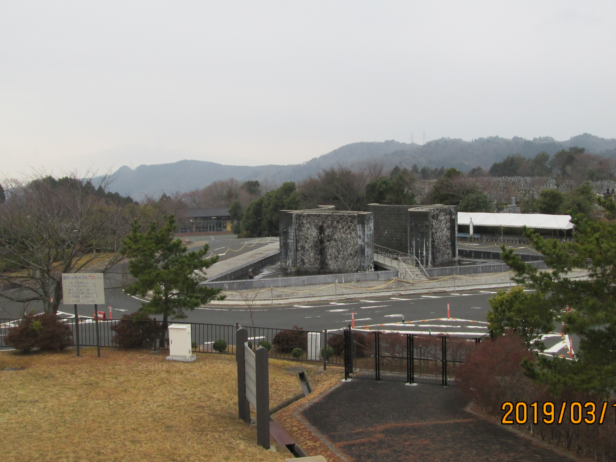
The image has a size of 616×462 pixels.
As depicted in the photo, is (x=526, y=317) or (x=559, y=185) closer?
(x=526, y=317)

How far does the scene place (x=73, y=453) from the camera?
7003 mm

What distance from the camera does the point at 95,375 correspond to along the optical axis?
10.6 meters

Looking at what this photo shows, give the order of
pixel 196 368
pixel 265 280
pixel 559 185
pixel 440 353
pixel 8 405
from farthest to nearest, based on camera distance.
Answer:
pixel 559 185, pixel 265 280, pixel 440 353, pixel 196 368, pixel 8 405

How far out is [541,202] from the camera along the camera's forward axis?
53956 mm

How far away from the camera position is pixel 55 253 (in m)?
17.5

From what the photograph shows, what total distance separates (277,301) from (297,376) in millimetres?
13959

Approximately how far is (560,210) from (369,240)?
1094 inches

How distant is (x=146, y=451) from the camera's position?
7.24 meters

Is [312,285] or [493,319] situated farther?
[312,285]

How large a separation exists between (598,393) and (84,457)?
25.0 ft

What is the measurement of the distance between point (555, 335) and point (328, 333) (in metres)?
8.07

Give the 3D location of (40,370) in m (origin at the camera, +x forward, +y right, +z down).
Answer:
(10.78, -5.21, 2.72)

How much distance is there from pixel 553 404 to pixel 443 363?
3.36m

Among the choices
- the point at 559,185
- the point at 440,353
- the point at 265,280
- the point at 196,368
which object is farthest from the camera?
the point at 559,185

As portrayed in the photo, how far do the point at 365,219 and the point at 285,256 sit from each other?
22.7ft

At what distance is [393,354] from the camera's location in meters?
13.7

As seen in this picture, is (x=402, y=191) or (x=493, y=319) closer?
(x=493, y=319)

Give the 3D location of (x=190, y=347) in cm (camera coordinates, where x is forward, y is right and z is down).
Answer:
(1276, -273, 272)

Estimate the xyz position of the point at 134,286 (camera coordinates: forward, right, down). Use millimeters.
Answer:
(14253, -4489, 1437)

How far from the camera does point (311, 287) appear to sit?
2783 centimetres

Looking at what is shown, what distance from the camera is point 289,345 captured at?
15458mm

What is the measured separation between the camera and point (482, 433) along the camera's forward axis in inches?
363
